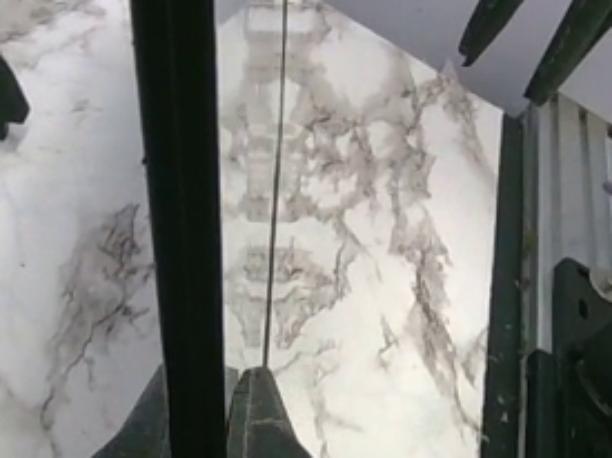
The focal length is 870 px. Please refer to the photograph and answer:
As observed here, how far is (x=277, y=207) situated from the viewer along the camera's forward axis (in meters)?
0.478

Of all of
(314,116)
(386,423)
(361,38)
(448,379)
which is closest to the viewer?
(386,423)

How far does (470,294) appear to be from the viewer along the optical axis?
0.516 meters

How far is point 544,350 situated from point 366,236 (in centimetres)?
12.4

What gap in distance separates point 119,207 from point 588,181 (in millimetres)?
402

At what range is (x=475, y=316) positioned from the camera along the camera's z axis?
50.4 cm

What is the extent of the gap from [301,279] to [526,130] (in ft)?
1.099

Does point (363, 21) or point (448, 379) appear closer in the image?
point (448, 379)

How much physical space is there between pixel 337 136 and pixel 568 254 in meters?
0.179

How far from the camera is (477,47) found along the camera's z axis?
8.16 inches

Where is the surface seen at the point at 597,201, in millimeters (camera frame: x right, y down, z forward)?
(217, -20, 666)

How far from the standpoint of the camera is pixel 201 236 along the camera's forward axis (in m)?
0.077

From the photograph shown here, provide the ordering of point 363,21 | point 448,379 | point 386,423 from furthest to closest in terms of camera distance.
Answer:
1. point 363,21
2. point 448,379
3. point 386,423

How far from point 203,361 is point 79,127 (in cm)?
37.7

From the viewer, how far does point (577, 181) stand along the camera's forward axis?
0.670 metres

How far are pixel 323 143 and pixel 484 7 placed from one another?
0.343 m

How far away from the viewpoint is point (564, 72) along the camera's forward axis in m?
0.201

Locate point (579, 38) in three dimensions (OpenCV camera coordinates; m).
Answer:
(0.059, -0.041, 0.194)

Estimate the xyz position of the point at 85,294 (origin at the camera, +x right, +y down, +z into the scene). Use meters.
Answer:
(-0.097, 0.029, 0.376)

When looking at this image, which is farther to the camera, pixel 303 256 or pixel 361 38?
pixel 361 38

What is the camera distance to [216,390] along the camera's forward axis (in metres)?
0.089

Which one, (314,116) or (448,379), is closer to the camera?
(448,379)

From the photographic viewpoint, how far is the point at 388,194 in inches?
21.28
